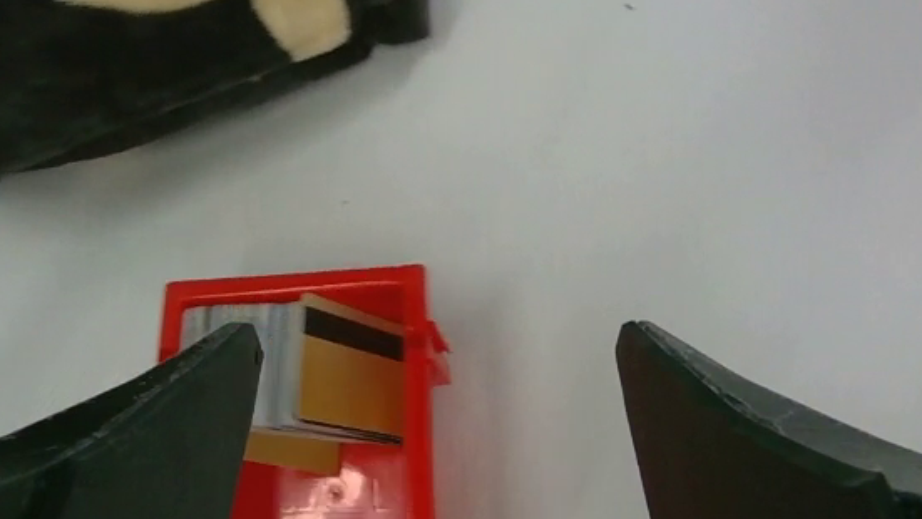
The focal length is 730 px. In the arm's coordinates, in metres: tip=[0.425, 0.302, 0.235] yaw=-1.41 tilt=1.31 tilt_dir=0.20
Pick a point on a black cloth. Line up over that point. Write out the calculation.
Black cloth: at (15, 4)
Going straight down, the gripper lands at: (506, 471)
Offset right in the image ≈ -0.197 m
Offset up in the image ≈ 0.179 m
Image right, in the arm's axes = (cos(yaw), sin(yaw)) = (cos(-1.41), sin(-1.41)) = (0.160, -0.987)
Image up, in the arm's axes = (-sin(yaw), cos(yaw)) = (0.987, 0.160)
Move = offset right × image right + offset up × image up = -0.197 × (0.160, -0.987) + 0.179 × (0.987, 0.160) = (0.145, 0.223) m
Target = tip + move = (0.425, 0.302) + (0.145, 0.223) = (0.570, 0.525) m
Distance to move = √(0.145² + 0.223²) = 0.266 m
Lined up before moving (within 0.02 m)? 0.266 ≥ 0.02, so no
